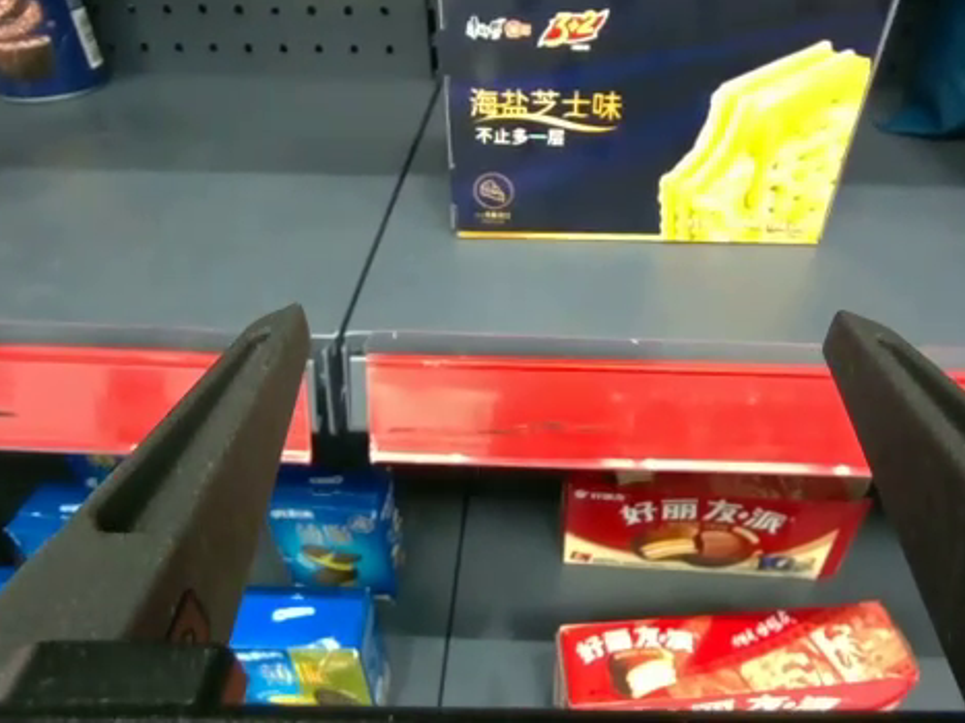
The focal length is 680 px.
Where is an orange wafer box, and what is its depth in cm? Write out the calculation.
Position in the image: (786, 659)
Edges: (558, 661), (911, 655)
Apparent span = sqrt((911 - 558)**2 + (661 - 655)**2) = 353 px
Real span ~ 25.2 cm
Depth = focal length * real span / apparent span = 680 * 25.2 / 353 = 48.5 cm
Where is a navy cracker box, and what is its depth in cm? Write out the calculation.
Position in the image: (654, 100)
Edges: (447, 111), (858, 111)
Apparent span = 858 - 447 = 411 px
Real span ~ 17.5 cm
Depth = focal length * real span / apparent span = 680 * 17.5 / 411 = 29.0 cm
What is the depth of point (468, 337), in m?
0.263
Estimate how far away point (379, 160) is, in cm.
38.5
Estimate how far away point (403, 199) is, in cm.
34.9
